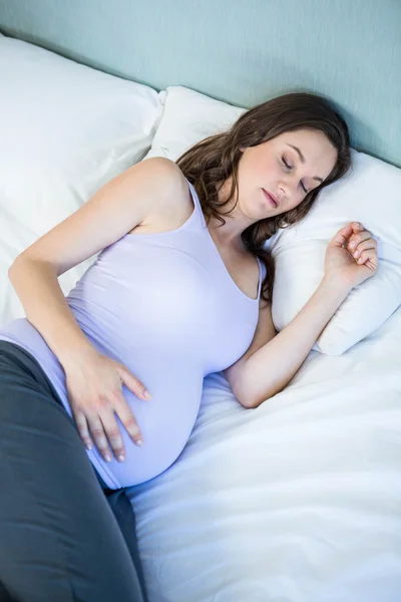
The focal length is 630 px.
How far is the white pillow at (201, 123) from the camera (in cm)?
155.7
